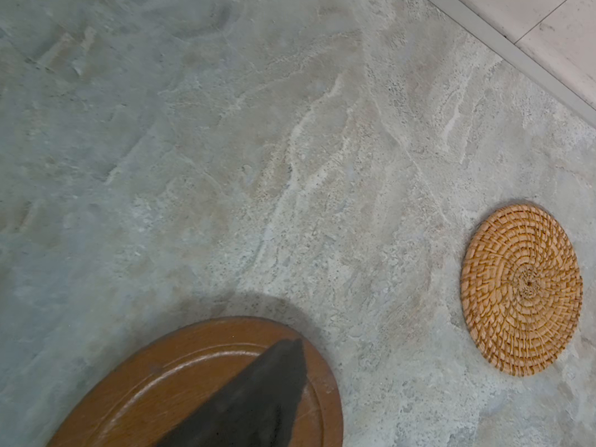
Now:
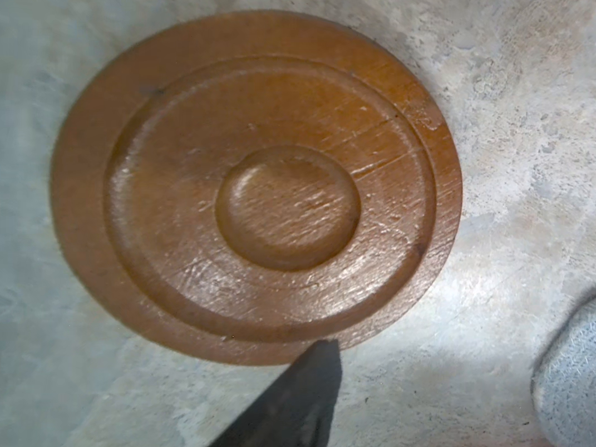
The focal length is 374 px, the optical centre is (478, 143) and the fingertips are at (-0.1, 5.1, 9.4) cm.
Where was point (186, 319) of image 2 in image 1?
out of view
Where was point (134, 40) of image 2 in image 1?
[153, 336]
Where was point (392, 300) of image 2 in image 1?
out of view
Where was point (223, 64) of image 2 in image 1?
[208, 350]
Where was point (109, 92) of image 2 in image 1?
[130, 370]
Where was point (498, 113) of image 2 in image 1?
[373, 381]
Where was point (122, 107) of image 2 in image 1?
[133, 380]
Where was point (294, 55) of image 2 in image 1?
[251, 343]
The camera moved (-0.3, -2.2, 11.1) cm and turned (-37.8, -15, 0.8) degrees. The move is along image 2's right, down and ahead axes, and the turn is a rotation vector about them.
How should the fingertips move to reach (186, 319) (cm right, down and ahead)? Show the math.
Match in image 1: out of view, so can't triangulate
Depth ≈ 11.8 cm
Right of the camera ≈ -9.2 cm
Down from the camera ≈ 5.2 cm
From the fingertips = (right, down, depth) - fingertips = (-9.2, 5.2, 11.8) - (-0.1, 5.1, 9.4) = (-9.1, 0.1, 2.4) cm
Between the fingers? no
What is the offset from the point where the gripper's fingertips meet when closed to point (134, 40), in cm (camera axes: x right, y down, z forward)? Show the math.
Match in image 1: (153, 336)
Lens distortion: small
Without the rotation = (153, 336) rotated by (37.8, 15, -0.8) degrees = (316, 67)
Disparity in x = 316 - 134 = 182 px
Pixels from centre = 316 - 478 = -162 px
Depth = (focal length * move right - pixels from centre * move ahead) / disparity = (374 * (-0.3) - (-162) * 11.1) / 182 = (-112.2 - (-1798.2)) / 182 = 1686 / 182 = 9.3 cm
Right of the camera ≈ -8.5 cm
Down from the camera ≈ -2.4 cm
From the fingertips = (right, down, depth) - fingertips = (-8.5, -2.4, 9.3) - (-0.1, 5.1, 9.4) = (-8.4, -7.5, -0.1) cm
Between the fingers? no
